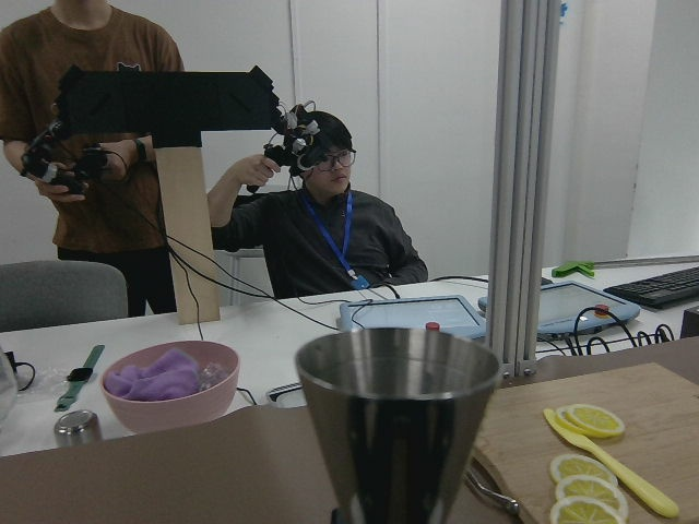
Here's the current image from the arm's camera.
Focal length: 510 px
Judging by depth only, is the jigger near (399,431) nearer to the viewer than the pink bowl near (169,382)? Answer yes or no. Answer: Yes
